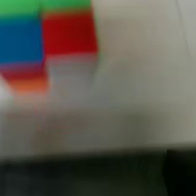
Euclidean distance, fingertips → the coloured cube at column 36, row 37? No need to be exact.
approx. 59 millimeters
